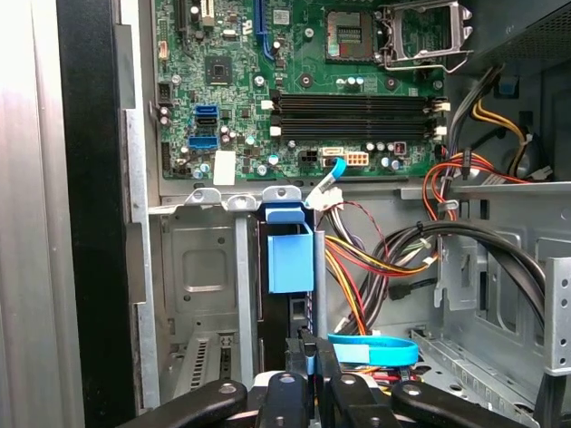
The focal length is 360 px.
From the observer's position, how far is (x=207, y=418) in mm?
91

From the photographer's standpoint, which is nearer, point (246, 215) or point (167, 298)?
point (246, 215)

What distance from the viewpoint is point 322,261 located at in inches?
6.80

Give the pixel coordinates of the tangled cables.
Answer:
(384, 257)

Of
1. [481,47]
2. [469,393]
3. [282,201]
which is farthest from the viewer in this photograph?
[481,47]

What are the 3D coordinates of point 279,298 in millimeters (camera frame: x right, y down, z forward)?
(-3, 40, 167)

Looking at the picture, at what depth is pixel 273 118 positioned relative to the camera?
278mm

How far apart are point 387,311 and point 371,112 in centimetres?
18.3

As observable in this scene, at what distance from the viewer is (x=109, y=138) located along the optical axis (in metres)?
0.13

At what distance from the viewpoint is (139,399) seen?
14.3cm

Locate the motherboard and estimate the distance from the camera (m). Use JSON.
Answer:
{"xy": [304, 77], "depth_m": 0.300}

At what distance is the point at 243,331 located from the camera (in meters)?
0.16

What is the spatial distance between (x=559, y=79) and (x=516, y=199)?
16.5 cm

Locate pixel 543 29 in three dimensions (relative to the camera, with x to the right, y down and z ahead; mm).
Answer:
(176, -126, 244)

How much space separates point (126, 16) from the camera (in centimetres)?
13.8

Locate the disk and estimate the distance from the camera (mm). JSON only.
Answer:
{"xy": [291, 257], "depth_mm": 162}

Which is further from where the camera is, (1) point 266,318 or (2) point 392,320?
(2) point 392,320

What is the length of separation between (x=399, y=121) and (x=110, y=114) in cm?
24.3

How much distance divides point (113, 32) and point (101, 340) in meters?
0.12

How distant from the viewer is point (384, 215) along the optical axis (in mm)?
330
